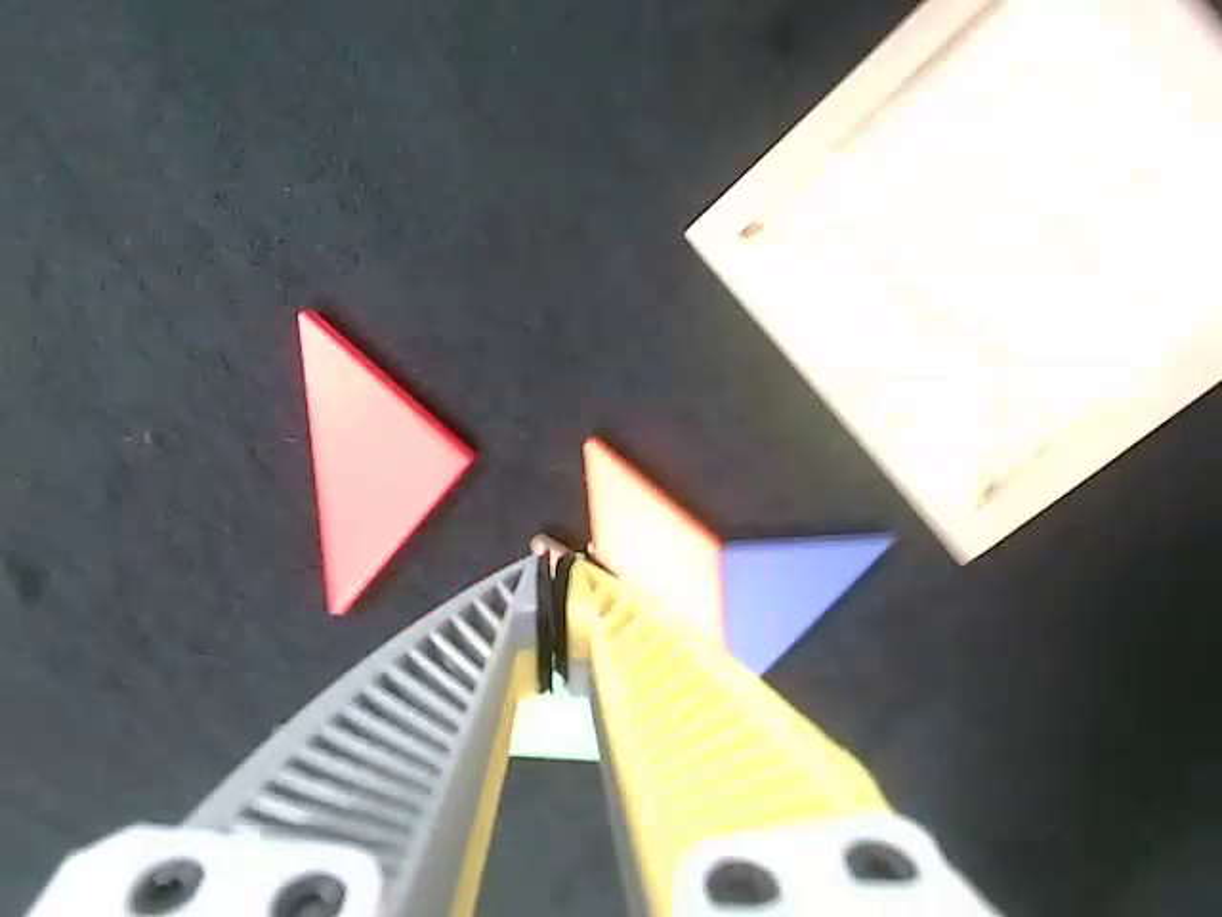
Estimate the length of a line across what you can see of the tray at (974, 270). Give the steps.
Physical size ≈ 12.3 cm
Edge pixels: (879, 44), (1185, 406)
Size in the image = √((1185 − 879)² + (406 − 44)²) = 474 px
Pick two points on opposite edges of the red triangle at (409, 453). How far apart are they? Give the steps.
Physical size ≈ 5.0 cm
Edge pixels: (313, 463), (470, 447)
Size in the image = √((470 − 313)² + (463 − 447)²) = 158 px
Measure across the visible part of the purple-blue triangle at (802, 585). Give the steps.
Physical size ≈ 2.9 cm
Edge pixels: (756, 539), (828, 611)
Size in the image = √((828 − 756)² + (611 − 539)²) = 102 px
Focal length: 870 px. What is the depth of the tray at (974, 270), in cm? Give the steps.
Depth = focal length × physical size / size in the image = 870 × 12.3 / 474 = 22.6 cm
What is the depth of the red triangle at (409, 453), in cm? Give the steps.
Depth = focal length × physical size / size in the image = 870 × 5.0 / 158 = 27.5 cm
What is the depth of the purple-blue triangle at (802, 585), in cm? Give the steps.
Depth = focal length × physical size / size in the image = 870 × 2.9 / 102 = 24.7 cm
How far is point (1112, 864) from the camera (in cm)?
25.4
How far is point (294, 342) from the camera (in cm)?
26.2
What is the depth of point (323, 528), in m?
0.270
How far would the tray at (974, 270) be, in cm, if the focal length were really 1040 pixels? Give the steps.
Depth = focal length × physical size / size in the image = 1040 × 12.3 / 474 = 27.0 cm
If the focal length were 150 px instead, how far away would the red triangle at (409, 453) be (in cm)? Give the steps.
Depth = focal length × physical size / size in the image = 150 × 5.0 / 158 = 4.7 cm
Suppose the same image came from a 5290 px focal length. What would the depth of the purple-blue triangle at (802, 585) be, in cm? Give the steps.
Depth = focal length × physical size / size in the image = 5290 × 2.9 / 102 = 150.4 cm
